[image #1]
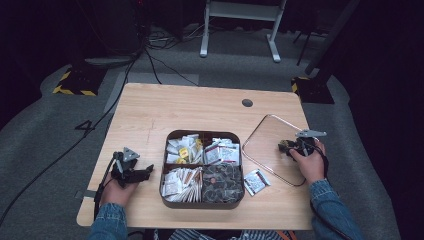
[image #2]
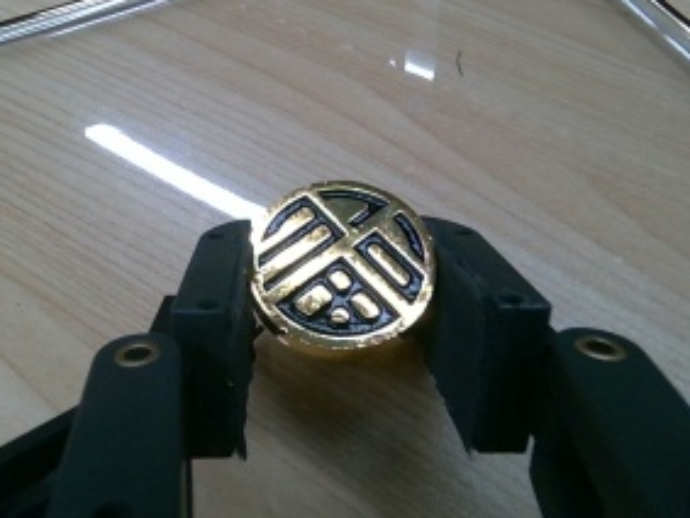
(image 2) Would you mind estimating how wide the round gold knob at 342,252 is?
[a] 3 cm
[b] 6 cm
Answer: a
